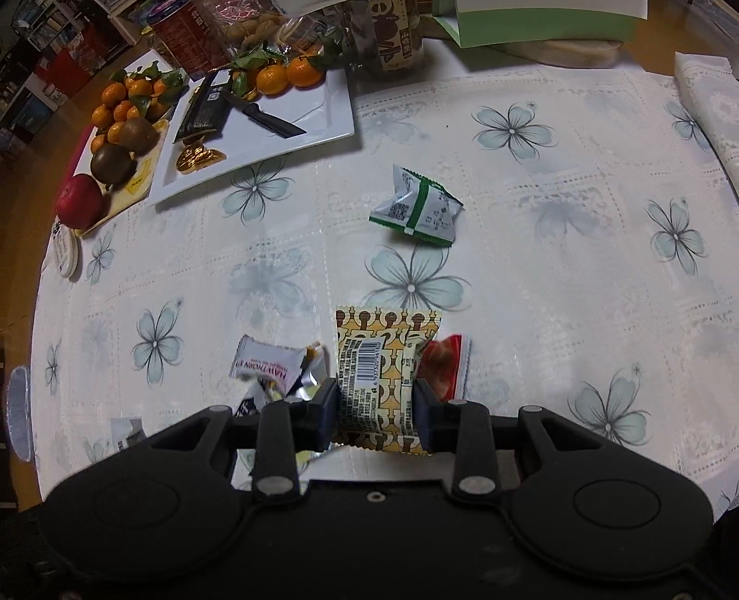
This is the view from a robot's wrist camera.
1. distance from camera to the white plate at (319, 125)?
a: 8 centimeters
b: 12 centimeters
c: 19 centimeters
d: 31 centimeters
d
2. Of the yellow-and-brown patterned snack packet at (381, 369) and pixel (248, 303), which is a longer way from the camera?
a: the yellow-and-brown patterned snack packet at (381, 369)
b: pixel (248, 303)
b
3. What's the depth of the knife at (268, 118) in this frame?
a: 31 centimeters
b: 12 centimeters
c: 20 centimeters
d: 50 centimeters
a
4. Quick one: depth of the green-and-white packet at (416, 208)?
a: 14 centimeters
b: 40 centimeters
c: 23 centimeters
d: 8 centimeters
c
